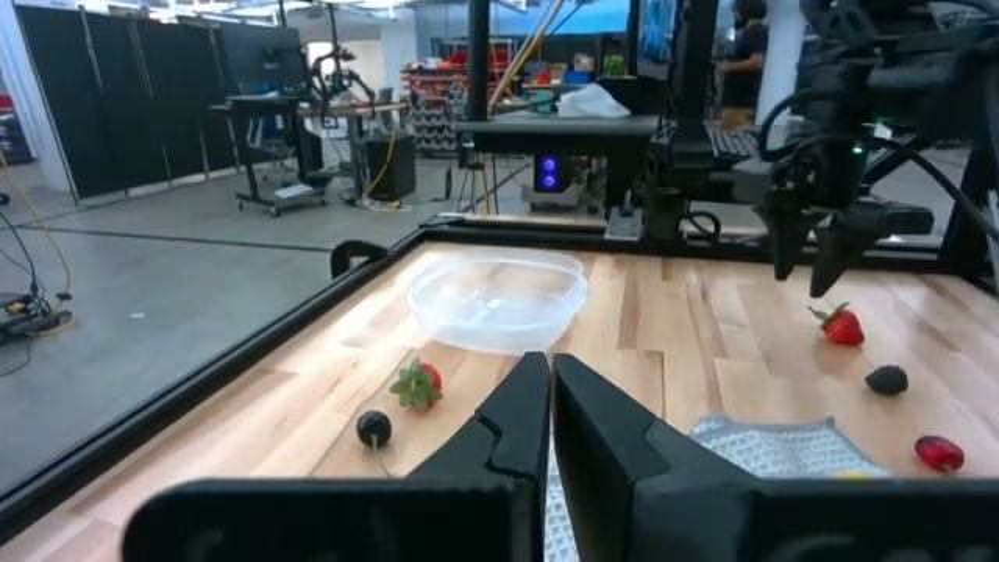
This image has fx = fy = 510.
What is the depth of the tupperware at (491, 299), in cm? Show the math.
Physical size ~ 17.8 cm
Opposite edges: (408, 290), (580, 310)
Apparent size = sqrt((580 - 408)**2 + (310 - 290)**2) = 173 px
Distance from the camera = focal length * physical size / apparent size = 510 * 17.8 / 173 = 52.5 cm
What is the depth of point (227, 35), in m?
4.155
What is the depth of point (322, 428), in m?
0.377
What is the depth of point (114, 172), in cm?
396.8
